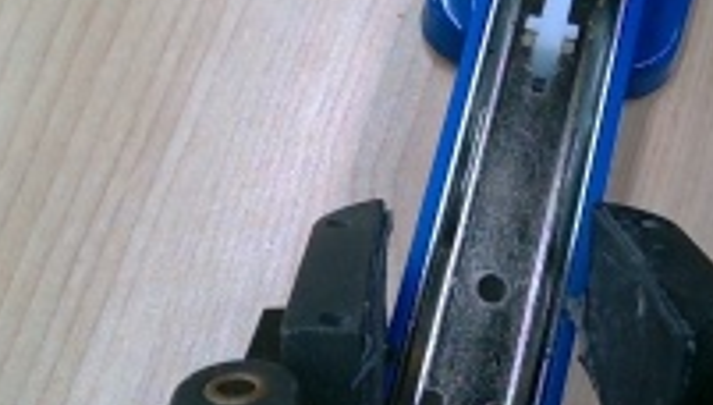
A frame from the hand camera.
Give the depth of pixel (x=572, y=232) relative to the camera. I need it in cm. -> 10.1
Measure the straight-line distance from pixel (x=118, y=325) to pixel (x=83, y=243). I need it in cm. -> 1.8
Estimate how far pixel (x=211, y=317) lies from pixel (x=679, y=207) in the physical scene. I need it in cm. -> 8.9
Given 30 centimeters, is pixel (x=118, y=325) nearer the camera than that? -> Yes.
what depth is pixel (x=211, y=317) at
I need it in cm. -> 14.3
